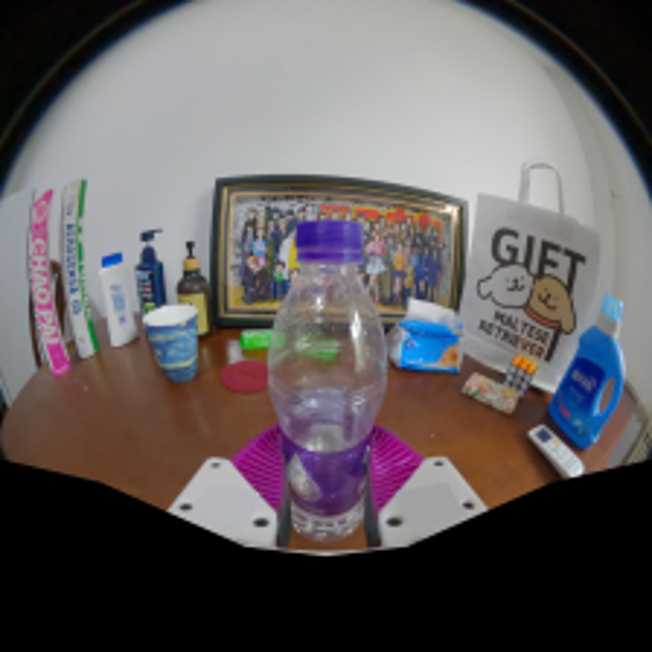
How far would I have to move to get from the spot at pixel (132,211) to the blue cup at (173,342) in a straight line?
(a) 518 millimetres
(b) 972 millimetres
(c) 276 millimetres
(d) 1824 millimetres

(a)

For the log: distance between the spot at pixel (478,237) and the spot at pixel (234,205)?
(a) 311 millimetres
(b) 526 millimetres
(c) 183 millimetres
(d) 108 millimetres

(b)

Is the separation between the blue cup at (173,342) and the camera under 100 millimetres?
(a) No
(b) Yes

(a)

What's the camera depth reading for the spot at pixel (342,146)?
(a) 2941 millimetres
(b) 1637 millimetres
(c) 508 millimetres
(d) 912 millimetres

(c)

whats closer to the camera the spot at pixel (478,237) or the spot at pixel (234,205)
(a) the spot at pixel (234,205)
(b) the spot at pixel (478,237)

(b)

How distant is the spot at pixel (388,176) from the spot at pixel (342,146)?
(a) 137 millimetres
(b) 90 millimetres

(a)

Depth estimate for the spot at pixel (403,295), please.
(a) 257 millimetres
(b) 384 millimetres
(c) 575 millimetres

(c)

